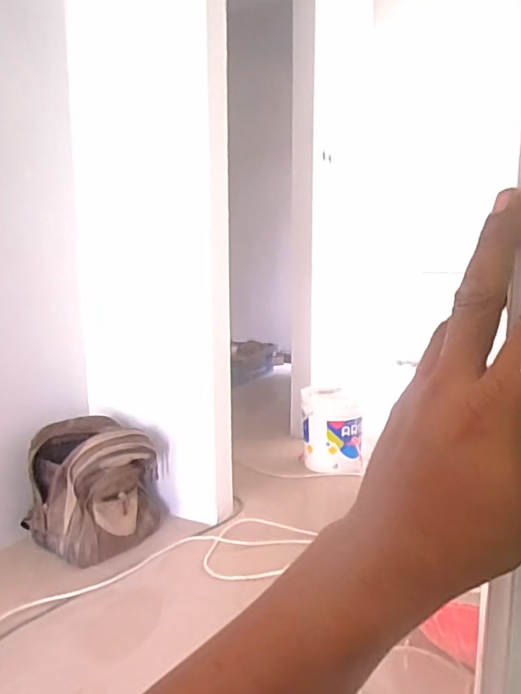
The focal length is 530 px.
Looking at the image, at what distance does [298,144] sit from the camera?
2.56 m

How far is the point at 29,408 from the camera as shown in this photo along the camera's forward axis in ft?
6.45

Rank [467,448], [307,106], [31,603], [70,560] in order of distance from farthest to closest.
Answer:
[307,106]
[70,560]
[31,603]
[467,448]

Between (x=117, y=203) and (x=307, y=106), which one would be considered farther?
(x=307, y=106)

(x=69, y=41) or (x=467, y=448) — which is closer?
(x=467, y=448)

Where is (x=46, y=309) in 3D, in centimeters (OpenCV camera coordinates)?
(-82.2, -14.5, 205.2)

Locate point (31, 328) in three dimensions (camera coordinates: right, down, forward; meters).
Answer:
(-0.864, -0.070, 2.010)

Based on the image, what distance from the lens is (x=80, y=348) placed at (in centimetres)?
211.5

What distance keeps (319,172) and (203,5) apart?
111.6 centimetres

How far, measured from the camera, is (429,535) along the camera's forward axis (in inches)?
8.04

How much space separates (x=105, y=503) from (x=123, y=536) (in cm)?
12.2

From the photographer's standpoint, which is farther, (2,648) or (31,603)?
(31,603)

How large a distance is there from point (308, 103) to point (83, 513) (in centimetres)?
206.3

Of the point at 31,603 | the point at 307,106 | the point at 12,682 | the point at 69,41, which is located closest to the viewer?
the point at 12,682

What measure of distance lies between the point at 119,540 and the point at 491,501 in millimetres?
1652

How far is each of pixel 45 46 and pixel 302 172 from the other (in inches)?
47.68

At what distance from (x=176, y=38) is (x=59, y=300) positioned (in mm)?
1030

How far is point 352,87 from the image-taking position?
265.5cm

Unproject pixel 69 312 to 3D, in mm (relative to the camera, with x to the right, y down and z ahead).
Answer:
(-756, -136, 2117)

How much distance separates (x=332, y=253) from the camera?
2.73m

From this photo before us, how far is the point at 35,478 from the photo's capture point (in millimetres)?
1675

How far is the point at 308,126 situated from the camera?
8.383 ft

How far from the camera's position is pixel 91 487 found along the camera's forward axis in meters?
1.62
